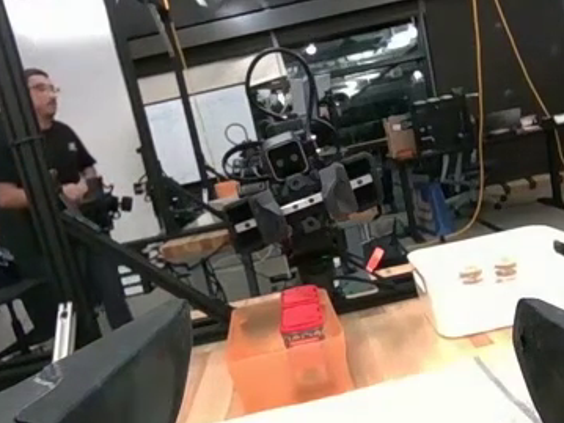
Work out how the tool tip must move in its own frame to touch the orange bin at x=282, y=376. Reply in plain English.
Measured from the fingertips in the tool frame, the orange bin at x=282, y=376 lies 4.7 cm left, 26.0 cm down and 34.4 cm forward.
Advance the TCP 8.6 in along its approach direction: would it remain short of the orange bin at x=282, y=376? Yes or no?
yes
